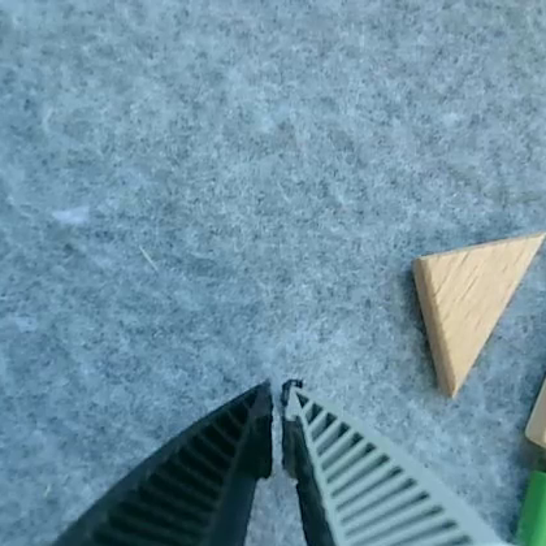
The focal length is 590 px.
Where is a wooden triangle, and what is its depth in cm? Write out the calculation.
Location: (467, 285)
Opposite edges: (414, 267), (499, 315)
Size in the image = √((499 - 414)² + (315 - 267)²) = 98 px
Physical size ≈ 2.3 cm
Distance from the camera = focal length · physical size / size in the image = 590 · 2.3 / 98 = 13.8 cm
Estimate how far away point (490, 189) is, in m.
0.153
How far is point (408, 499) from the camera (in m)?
0.089
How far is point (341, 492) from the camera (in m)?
0.092
